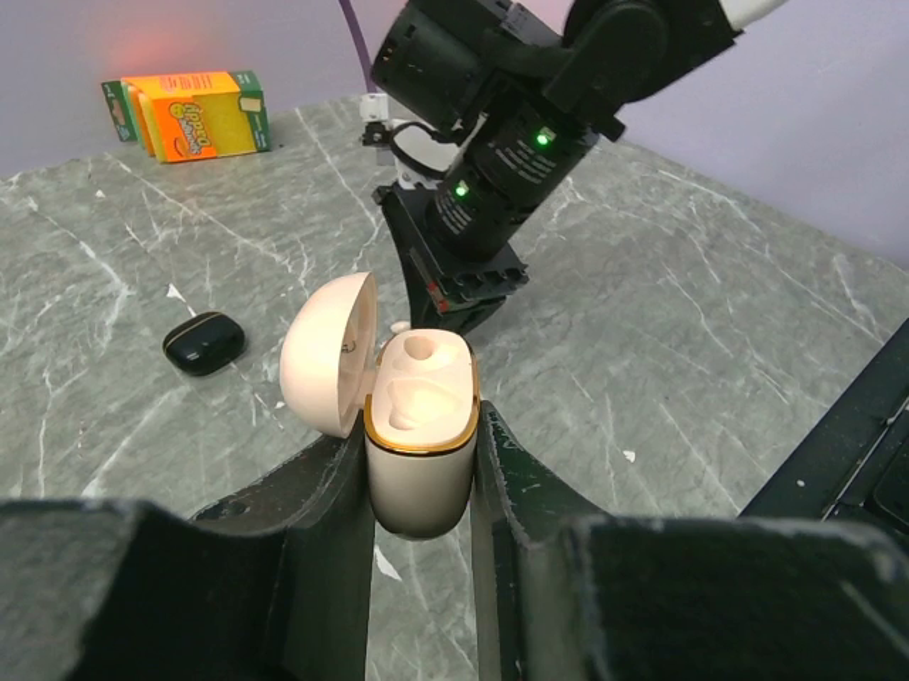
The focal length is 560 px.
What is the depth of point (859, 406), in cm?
43.4
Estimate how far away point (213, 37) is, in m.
0.64
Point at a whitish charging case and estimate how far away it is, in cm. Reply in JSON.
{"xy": [415, 393], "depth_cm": 12.0}
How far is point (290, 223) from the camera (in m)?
0.55
